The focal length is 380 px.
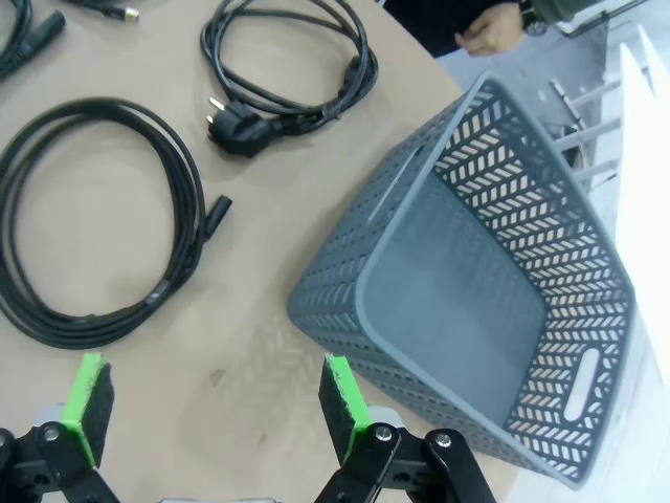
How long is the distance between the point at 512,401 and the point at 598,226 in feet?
0.668

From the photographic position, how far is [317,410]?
0.268m

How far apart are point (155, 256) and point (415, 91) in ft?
0.909

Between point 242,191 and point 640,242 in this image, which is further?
point 640,242

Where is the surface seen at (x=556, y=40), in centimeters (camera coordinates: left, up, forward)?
(-149.2, 147.3, 194.6)

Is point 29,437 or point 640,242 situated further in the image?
point 640,242

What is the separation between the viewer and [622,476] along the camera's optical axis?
0.796 m

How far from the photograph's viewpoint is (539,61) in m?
1.778

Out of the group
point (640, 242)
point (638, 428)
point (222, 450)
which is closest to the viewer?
point (222, 450)

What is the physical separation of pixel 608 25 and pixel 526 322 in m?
3.846

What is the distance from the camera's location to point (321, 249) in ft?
0.915

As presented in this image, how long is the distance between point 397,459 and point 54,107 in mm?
302

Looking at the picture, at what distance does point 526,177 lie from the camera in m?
0.300

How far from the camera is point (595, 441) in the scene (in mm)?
269

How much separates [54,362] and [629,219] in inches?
36.31

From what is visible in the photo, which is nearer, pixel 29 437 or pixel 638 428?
pixel 29 437

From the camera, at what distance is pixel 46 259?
21.1 centimetres

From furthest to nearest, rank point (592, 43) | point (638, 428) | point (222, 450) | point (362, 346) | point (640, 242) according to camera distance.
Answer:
point (592, 43) → point (638, 428) → point (640, 242) → point (222, 450) → point (362, 346)

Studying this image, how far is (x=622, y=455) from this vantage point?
2.676 ft

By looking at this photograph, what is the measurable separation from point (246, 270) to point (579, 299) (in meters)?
0.355

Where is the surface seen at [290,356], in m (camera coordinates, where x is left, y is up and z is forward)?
(0.032, -0.070, 0.266)

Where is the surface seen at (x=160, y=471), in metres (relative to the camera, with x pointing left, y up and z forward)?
(0.124, -0.150, 0.220)

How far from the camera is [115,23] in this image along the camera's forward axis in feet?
0.802
